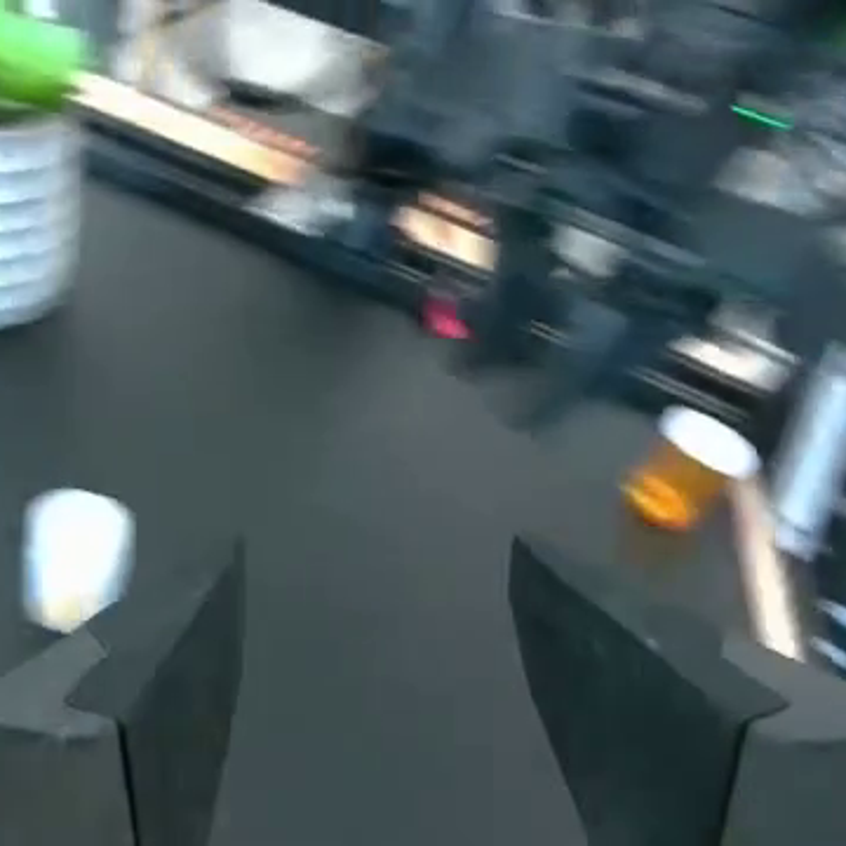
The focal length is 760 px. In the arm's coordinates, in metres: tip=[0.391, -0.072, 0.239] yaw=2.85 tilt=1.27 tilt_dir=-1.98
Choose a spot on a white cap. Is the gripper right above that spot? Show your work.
White cap: at (78, 520)
Spot straight below the gripper: below the picture
Error right in the picture ≈ -0.053 m
Error up in the picture ≈ 0.141 m
Picture right, in the arm's axes = (cos(yaw), sin(yaw)) = (cos(2.85), sin(2.85)) = (-0.958, 0.287)
Picture up, in the arm's axes = (-sin(yaw), cos(yaw)) = (-0.287, -0.958)
Move = error right × picture right + error up × picture up = -0.053 × (-0.958, 0.287) + 0.141 × (-0.287, -0.958) = (0.010, -0.150) m
New position = tip + move = (0.391, -0.072) + (0.010, -0.150) = (0.401, -0.222) m
Distance to move = √(0.010² + (-0.150)²) = 0.150 m
Lined up (within 0.02 m)? 0.150 ≥ 0.02, so no
